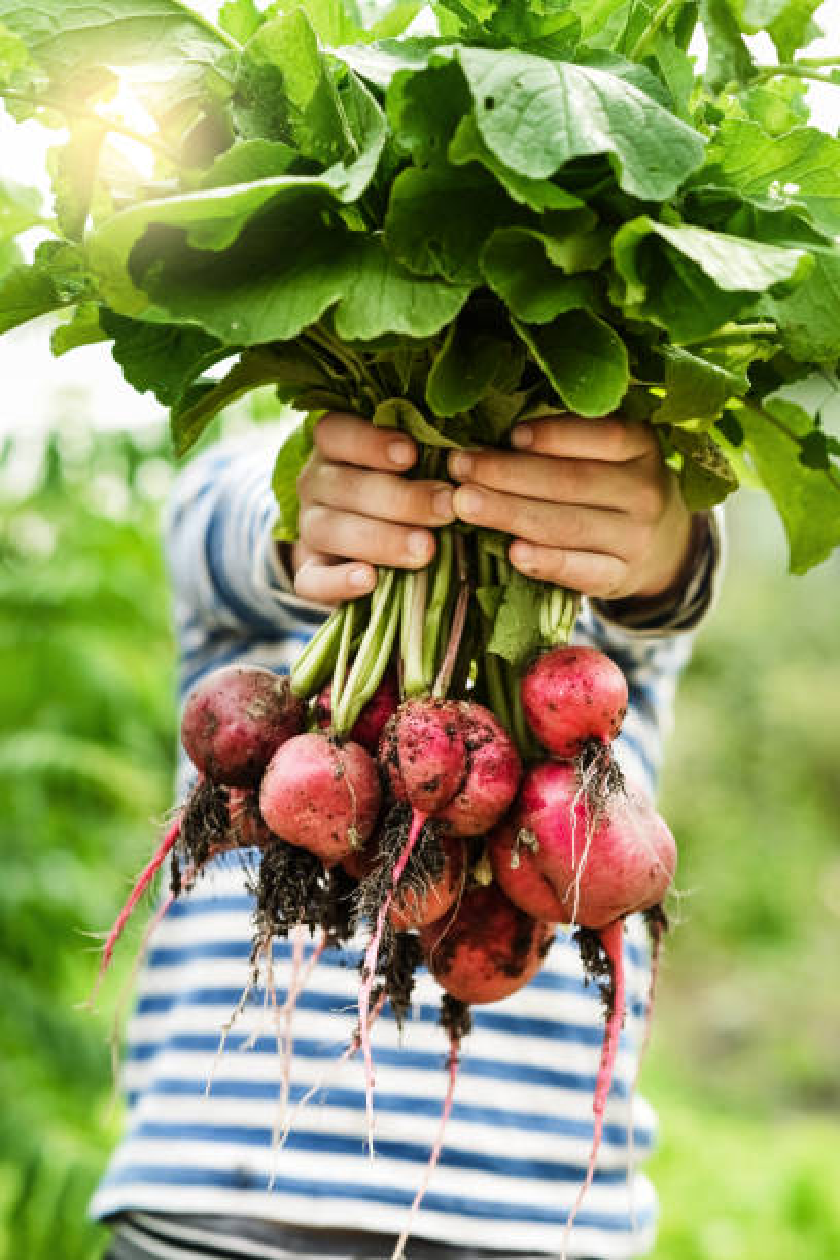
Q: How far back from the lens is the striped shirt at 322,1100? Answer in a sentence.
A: The striped shirt at 322,1100 has a depth from the camera of 84.3 centimeters.
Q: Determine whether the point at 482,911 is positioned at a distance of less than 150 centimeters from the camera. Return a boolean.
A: true
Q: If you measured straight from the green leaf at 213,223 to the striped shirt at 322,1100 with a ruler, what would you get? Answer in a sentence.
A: Measured in 3D, the distance from the green leaf at 213,223 to the striped shirt at 322,1100 is 41.4 centimeters.
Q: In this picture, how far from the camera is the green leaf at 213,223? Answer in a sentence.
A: The camera's distance to the green leaf at 213,223 comes out to 62.4 centimeters.
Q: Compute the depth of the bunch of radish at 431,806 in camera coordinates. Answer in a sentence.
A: In camera coordinates, the bunch of radish at 431,806 has a depth of 68.7 centimeters.
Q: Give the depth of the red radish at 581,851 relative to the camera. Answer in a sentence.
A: The red radish at 581,851 sits 68.7 centimeters from the camera.
